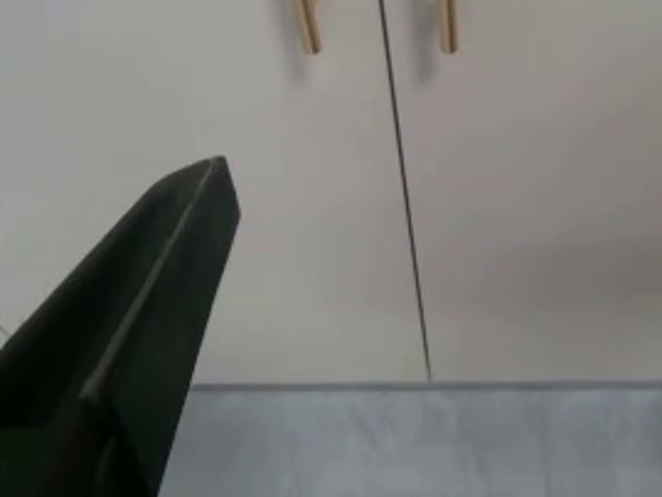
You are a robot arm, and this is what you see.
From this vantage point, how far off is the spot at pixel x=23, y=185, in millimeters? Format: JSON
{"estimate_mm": 630}
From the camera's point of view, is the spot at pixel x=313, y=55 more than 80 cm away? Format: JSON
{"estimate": false}
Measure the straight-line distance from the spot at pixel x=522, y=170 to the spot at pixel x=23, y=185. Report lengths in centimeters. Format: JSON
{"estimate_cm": 36.5}
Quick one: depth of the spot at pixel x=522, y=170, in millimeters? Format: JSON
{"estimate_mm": 557}
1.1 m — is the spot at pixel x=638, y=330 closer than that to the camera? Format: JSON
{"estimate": true}
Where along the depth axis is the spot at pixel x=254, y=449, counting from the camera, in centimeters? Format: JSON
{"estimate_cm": 90.3}
